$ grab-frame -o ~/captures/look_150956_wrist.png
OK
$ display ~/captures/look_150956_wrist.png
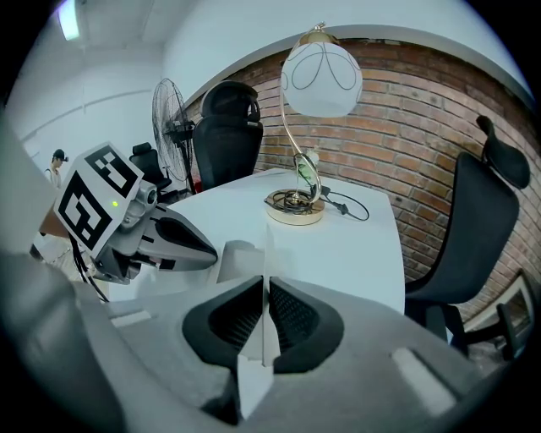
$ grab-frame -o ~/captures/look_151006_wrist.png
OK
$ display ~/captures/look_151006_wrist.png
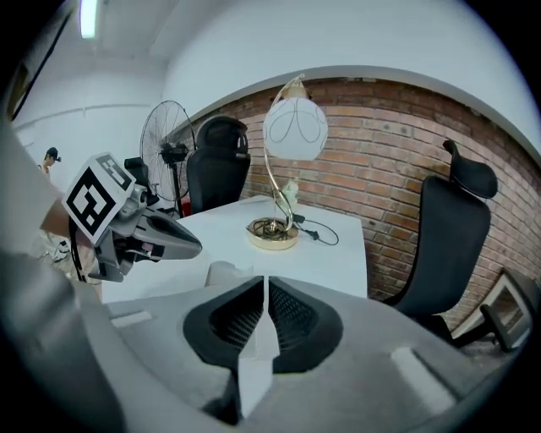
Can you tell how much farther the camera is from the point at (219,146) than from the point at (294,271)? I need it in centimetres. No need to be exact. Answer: 28 cm
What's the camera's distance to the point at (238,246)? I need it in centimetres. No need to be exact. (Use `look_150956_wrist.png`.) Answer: 23 cm
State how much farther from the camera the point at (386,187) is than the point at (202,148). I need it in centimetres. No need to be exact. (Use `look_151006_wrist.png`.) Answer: 8 cm
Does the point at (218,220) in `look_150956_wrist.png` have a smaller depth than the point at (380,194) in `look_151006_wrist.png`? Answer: yep
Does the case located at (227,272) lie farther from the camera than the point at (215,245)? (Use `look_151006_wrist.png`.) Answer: nope
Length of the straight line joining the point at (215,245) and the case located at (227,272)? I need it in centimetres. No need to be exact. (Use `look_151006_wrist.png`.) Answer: 11 cm
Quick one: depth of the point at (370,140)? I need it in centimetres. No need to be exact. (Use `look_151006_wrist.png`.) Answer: 47 cm
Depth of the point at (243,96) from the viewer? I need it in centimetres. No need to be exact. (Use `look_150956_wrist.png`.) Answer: 44 cm
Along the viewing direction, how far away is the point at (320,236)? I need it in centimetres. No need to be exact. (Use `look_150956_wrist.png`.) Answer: 25 cm
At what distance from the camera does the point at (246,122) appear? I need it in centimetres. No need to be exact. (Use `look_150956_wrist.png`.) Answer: 48 cm
